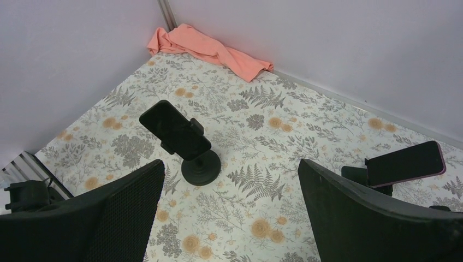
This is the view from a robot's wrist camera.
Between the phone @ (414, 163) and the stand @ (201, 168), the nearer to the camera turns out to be the phone.
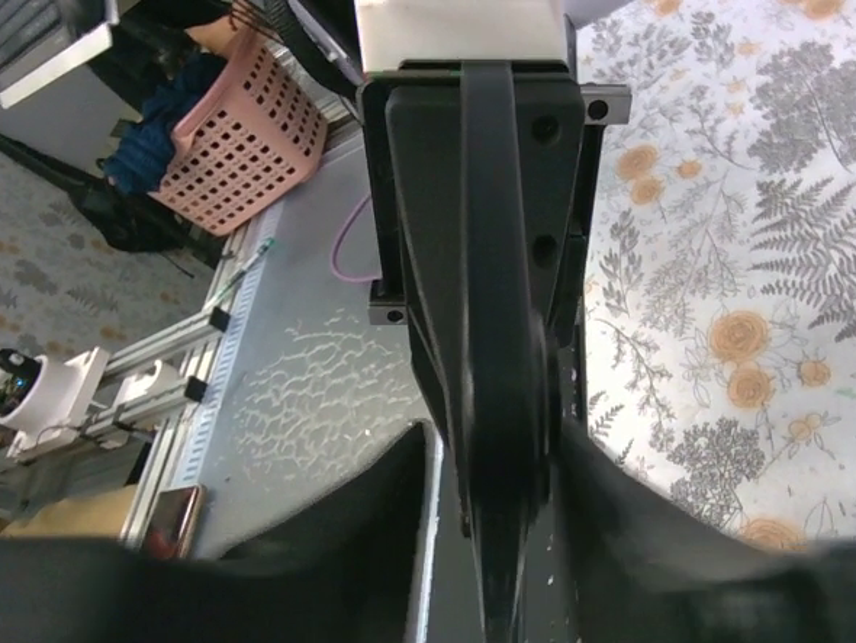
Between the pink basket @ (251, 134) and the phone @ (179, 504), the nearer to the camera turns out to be the phone.
